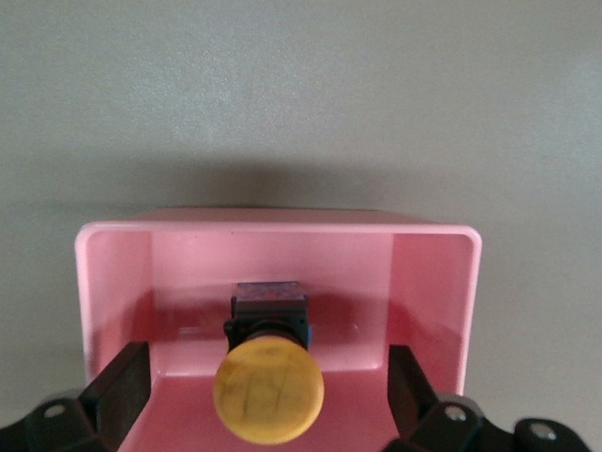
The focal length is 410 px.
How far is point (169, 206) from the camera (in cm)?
20.5
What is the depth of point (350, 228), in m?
0.154
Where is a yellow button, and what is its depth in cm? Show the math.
Location: (270, 386)
Edges: (214, 390), (323, 390)
Size in pixels = 323 − 214 = 109 px
Physical size ≈ 3.7 cm
Depth = focal length × physical size / size in pixels = 410 × 3.7 / 109 = 13.9 cm
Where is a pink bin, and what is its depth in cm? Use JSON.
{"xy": [386, 278], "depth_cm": 22.6}
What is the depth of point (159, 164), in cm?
20.1
